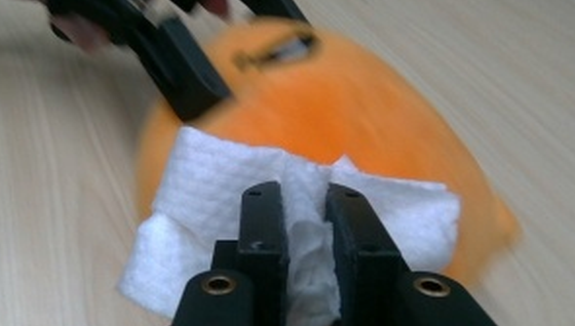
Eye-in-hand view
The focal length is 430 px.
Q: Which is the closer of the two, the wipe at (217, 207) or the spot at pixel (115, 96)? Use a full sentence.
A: Of the wipe at (217, 207) and the spot at pixel (115, 96), nearest the camera position is the wipe at (217, 207).
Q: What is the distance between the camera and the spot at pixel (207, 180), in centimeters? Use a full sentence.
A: The spot at pixel (207, 180) lies at roughly 9.5 cm from the camera.
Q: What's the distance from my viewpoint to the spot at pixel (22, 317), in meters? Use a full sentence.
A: The z-distance from the camera to the spot at pixel (22, 317) is 0.159 m.
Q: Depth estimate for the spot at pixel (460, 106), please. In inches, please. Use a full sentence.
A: Measured from the camera, the spot at pixel (460, 106) is 12.2 in away.
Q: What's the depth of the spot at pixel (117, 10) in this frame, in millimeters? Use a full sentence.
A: The spot at pixel (117, 10) lies at roughly 141 mm from the camera.
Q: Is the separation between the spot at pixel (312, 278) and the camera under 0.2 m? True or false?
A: true
